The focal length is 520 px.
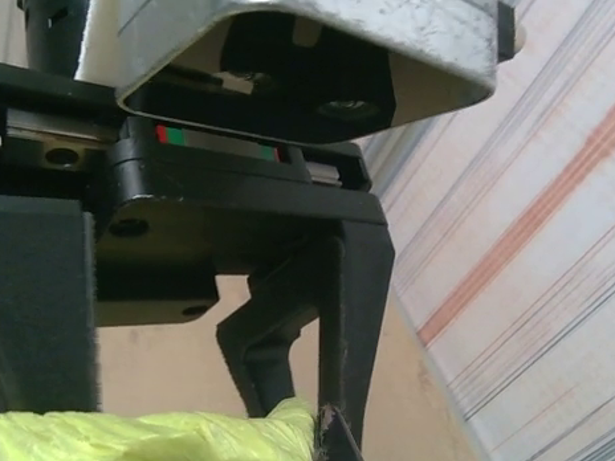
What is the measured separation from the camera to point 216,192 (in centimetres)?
10.4

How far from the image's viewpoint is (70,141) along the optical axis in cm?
9.7

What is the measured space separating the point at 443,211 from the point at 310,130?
2.437 feet

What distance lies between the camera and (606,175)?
611mm

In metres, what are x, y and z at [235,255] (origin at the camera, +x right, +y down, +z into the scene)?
(-0.018, 0.006, 0.131)

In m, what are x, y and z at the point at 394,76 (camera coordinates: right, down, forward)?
(0.012, -0.021, 0.073)

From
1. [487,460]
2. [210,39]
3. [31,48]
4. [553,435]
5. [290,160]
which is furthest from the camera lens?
[487,460]

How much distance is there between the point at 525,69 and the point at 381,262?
706 millimetres

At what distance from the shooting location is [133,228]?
0.346 ft

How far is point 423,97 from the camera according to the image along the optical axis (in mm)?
79

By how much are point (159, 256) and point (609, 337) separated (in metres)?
0.594

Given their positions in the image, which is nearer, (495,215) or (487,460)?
(487,460)

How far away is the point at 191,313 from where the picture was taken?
0.466 feet

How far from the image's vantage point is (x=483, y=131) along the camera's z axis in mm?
779

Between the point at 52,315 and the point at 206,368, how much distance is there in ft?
1.605

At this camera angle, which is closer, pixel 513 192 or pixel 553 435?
pixel 553 435

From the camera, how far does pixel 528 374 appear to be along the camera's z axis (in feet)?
2.114

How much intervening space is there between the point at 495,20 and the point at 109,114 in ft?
0.230

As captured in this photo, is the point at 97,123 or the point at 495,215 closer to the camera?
the point at 97,123

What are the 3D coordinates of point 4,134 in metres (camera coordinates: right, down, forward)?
(-0.054, -0.017, 0.093)

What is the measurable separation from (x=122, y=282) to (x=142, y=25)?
68 mm

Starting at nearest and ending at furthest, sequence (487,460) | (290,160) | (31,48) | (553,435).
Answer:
(290,160), (31,48), (553,435), (487,460)

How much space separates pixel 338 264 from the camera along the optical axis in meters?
0.122
